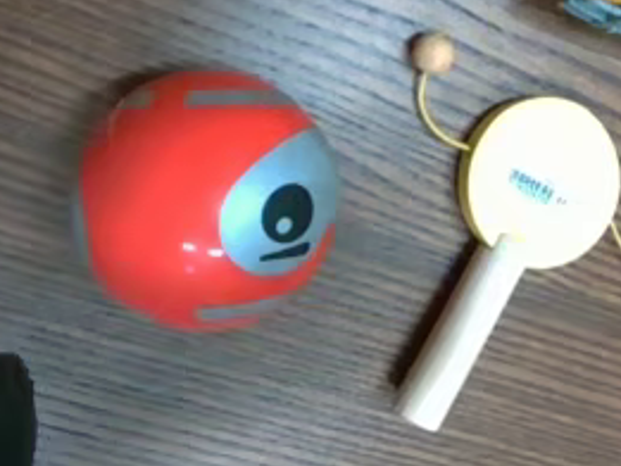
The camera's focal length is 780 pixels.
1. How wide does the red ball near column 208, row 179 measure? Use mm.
Close to 53 millimeters.
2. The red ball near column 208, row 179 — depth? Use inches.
6.0 inches.
